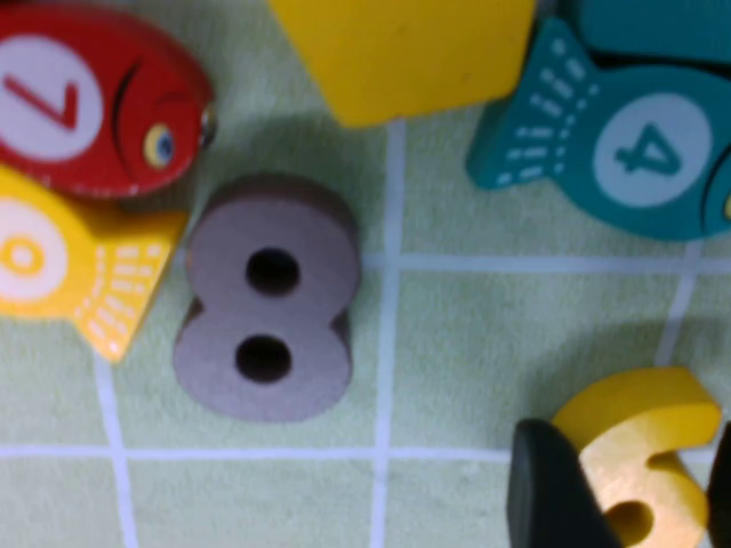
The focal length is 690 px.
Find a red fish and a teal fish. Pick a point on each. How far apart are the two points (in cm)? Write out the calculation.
Red fish: pixel (93, 96), depth ≈ 8.6 cm
Teal fish: pixel (628, 150), depth ≈ 9.1 cm
Gap across the image ≈ 6.8 cm
Depth gap = 9.1 − 8.6 = 0.5 cm
Distance = √(gap across the image² + depth gap²) = √(6.8² + 0.5²) = 6.8 cm
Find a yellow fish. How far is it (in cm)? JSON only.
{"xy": [57, 268], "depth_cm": 9.5}
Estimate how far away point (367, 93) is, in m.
0.087
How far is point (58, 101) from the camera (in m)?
0.086
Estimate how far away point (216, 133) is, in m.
0.097
